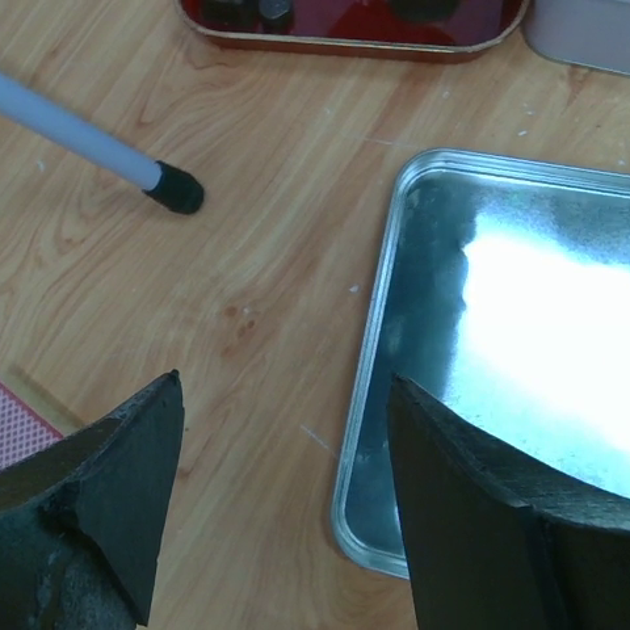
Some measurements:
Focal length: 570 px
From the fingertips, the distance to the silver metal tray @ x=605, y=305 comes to seventeen centimetres.
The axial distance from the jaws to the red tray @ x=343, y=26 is twenty-one centimetres.
